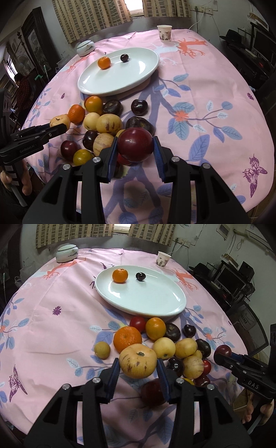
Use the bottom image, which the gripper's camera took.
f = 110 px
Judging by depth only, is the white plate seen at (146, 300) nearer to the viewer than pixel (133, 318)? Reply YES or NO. NO
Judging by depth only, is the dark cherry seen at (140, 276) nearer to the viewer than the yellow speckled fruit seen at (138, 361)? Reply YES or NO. NO
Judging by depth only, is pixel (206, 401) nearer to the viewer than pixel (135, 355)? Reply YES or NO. YES
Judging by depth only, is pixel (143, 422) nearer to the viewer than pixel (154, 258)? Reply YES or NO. YES
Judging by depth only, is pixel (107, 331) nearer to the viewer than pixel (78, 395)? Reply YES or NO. NO
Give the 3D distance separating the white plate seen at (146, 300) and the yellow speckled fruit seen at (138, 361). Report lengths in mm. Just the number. 200
